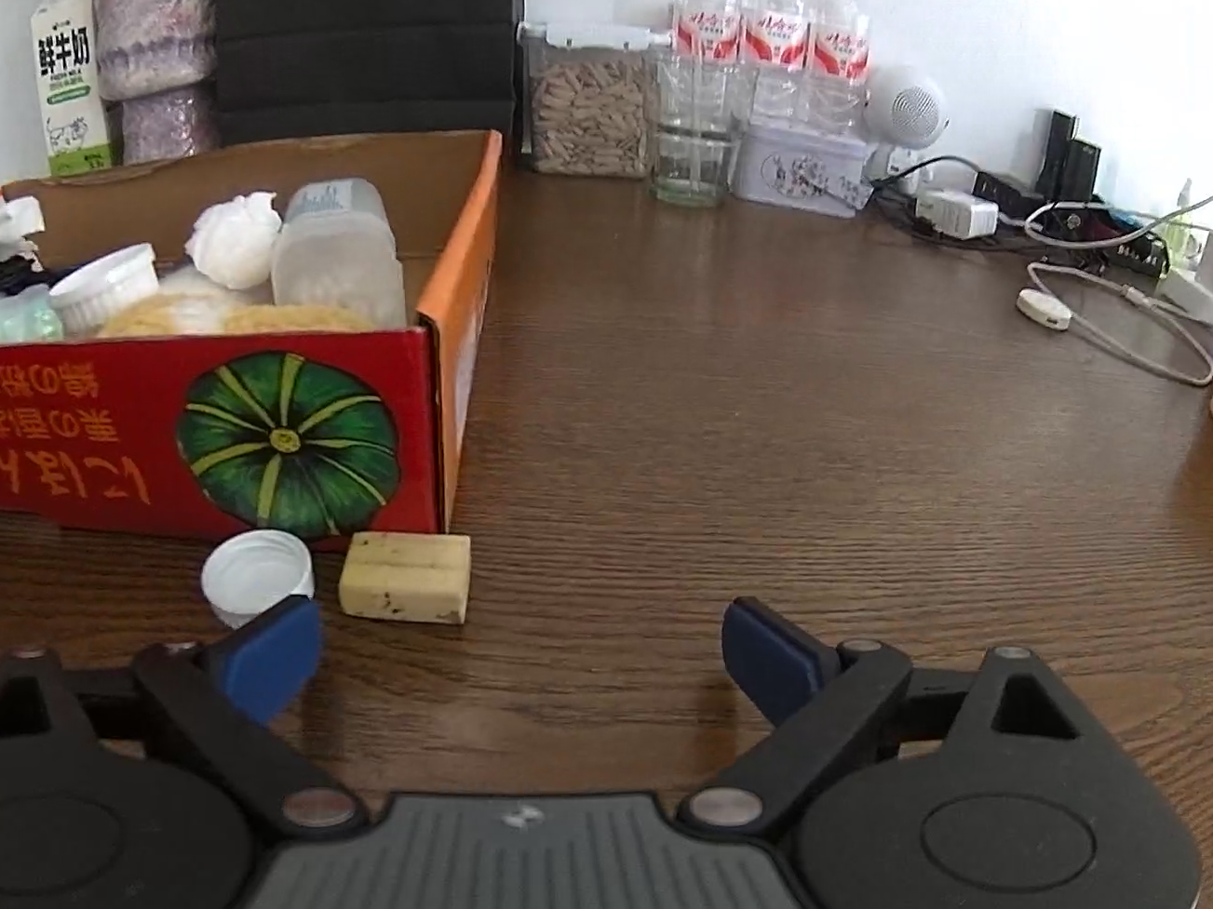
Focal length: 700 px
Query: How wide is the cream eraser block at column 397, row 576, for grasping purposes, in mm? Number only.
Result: 23
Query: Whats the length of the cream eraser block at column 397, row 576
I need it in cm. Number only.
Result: 3.2
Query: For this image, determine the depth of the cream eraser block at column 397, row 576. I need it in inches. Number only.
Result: 6.5
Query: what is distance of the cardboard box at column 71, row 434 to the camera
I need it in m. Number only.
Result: 0.160
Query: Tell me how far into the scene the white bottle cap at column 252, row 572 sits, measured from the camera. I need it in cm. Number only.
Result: 16.9
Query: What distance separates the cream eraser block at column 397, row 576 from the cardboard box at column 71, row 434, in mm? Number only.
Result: 99
